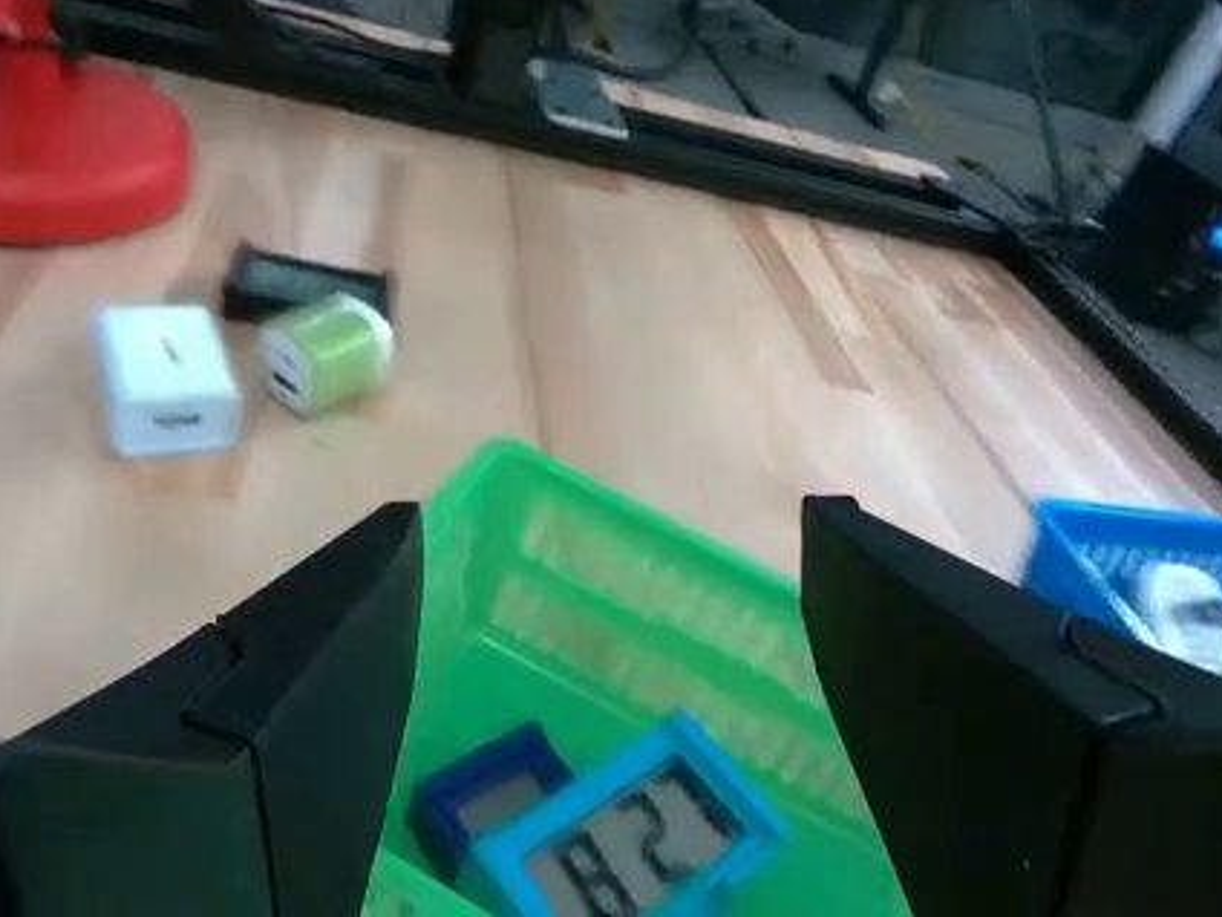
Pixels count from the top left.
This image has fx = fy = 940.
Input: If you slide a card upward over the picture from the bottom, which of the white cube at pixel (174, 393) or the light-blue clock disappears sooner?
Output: the light-blue clock
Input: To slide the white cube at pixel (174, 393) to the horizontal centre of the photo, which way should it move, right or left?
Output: right
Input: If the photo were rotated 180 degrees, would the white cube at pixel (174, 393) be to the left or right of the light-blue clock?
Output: right
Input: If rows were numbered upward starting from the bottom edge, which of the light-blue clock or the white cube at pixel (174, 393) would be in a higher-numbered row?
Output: the white cube
